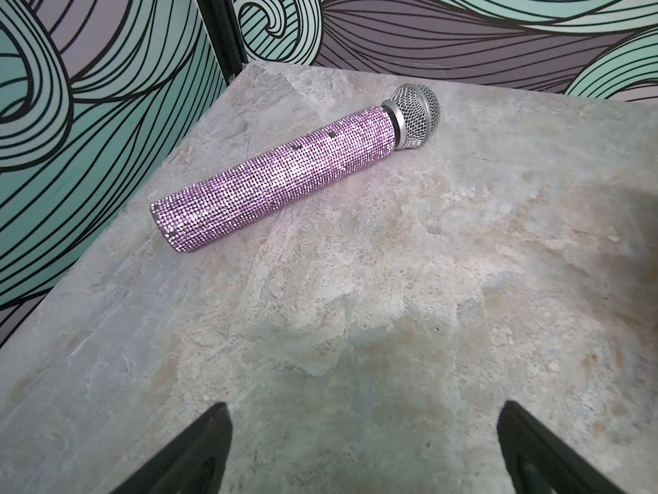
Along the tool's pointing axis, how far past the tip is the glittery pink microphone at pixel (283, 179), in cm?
14.2 cm

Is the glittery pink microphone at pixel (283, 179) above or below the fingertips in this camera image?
above

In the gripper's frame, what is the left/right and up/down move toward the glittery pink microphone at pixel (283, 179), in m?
0.057 m left, then 0.042 m up

